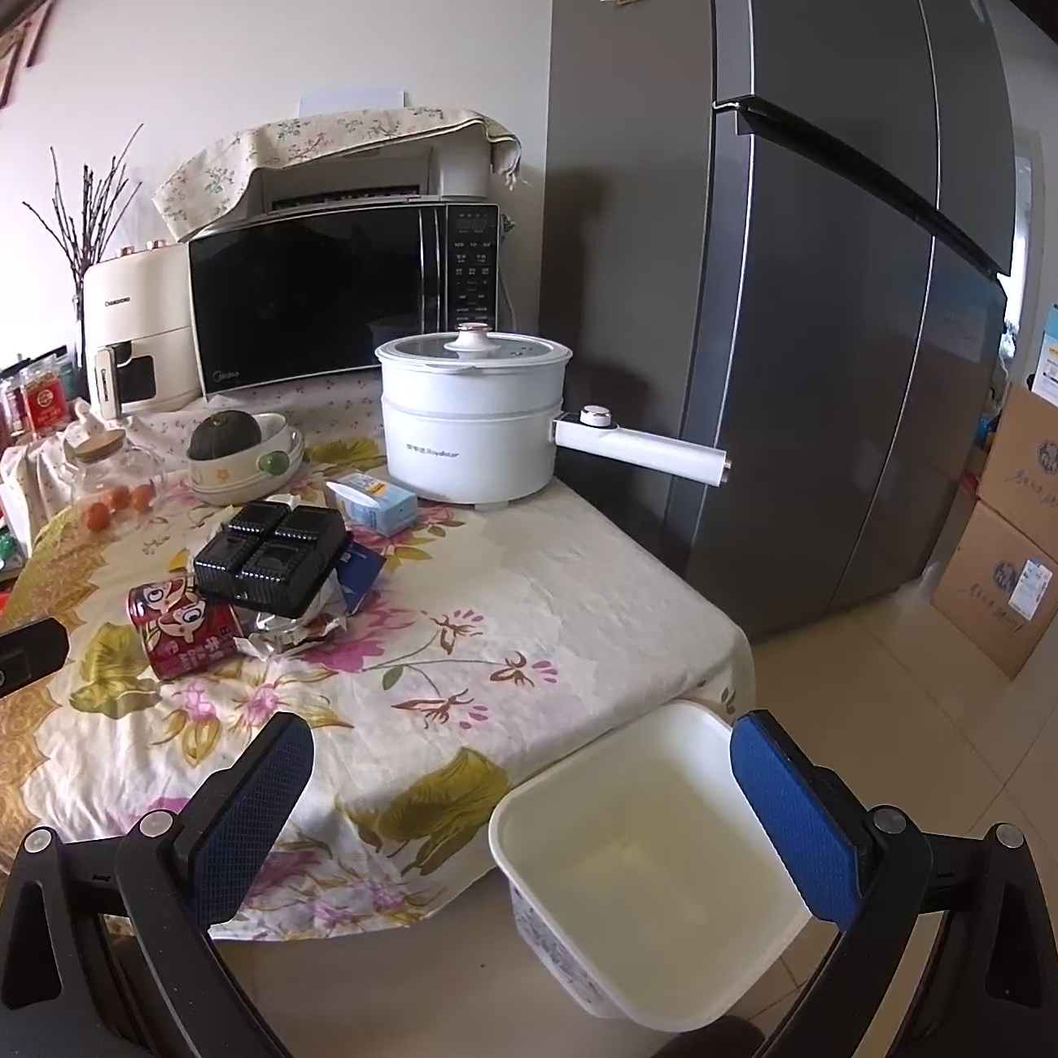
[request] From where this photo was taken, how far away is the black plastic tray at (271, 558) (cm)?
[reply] Roughly 35.0 centimeters.
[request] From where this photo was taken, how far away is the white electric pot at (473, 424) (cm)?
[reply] Roughly 50.8 centimeters.
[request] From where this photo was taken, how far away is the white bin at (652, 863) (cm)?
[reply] Roughly 50.0 centimeters.
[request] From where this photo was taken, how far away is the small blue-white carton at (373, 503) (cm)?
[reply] Roughly 51.2 centimeters.
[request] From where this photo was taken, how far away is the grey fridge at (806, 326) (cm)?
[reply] Roughly 47.2 centimeters.
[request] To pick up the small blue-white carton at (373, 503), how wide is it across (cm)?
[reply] Looks like 5.7 centimeters.
